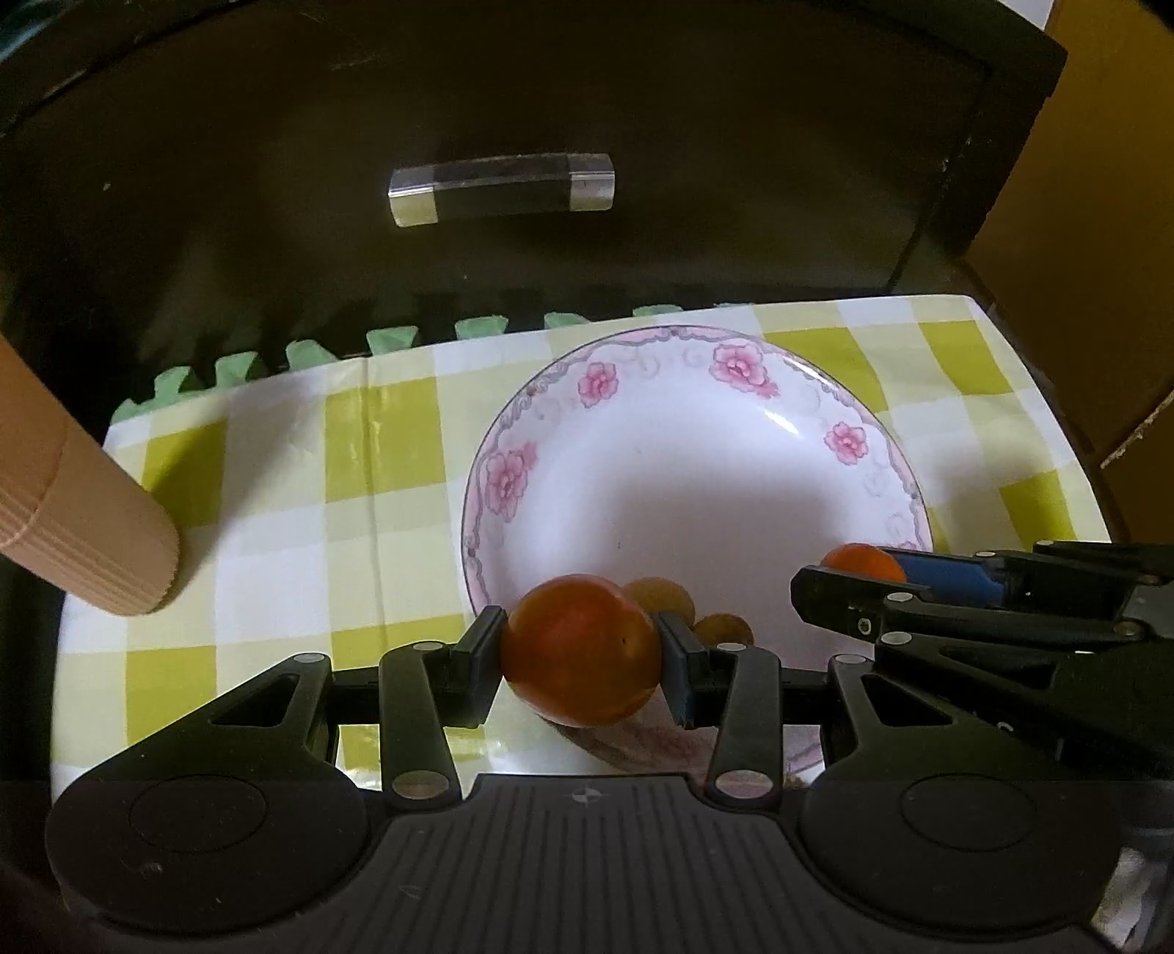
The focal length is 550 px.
Input: Looking from the camera, should the label 'the red tomato at pixel column 853, row 558 is on the left of the large orange-red fruit at pixel column 580, row 650' be rejected?
Output: Yes
Input: If the large orange-red fruit at pixel column 580, row 650 had been mistakenly moved to exactly where the red tomato at pixel column 853, row 558 is, which way would it need to go back in the image, right or left?
Output: Left
